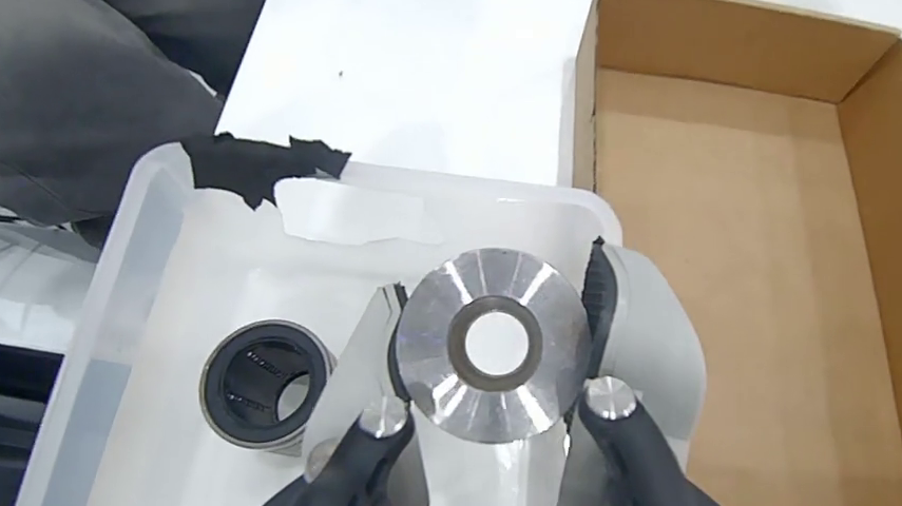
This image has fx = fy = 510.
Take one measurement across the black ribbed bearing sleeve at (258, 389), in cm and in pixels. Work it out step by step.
Actual size ≈ 5.0 cm
Opposite edges: (232, 442), (292, 322)
Size in pixels = √((292 − 232)² + (442 − 322)²) = 134 px
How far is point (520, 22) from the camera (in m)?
0.37
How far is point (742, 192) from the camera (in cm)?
33.1
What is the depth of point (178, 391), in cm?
25.6
